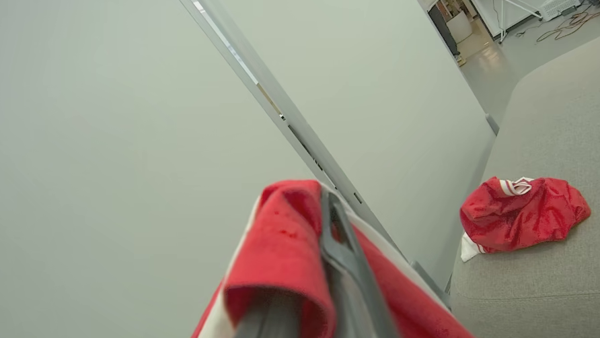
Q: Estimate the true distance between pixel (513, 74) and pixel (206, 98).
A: My estimate is 2815 millimeters.
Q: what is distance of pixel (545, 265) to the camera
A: That's 474 millimeters.
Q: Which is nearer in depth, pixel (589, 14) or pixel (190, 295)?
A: Pixel (190, 295).
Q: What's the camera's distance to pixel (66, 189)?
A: About 499 millimeters from the camera.
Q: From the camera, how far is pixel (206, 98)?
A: Somewhere near 703 millimeters.
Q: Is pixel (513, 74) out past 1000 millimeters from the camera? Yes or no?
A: Yes.
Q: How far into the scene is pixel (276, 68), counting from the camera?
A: The depth is 846 millimeters.
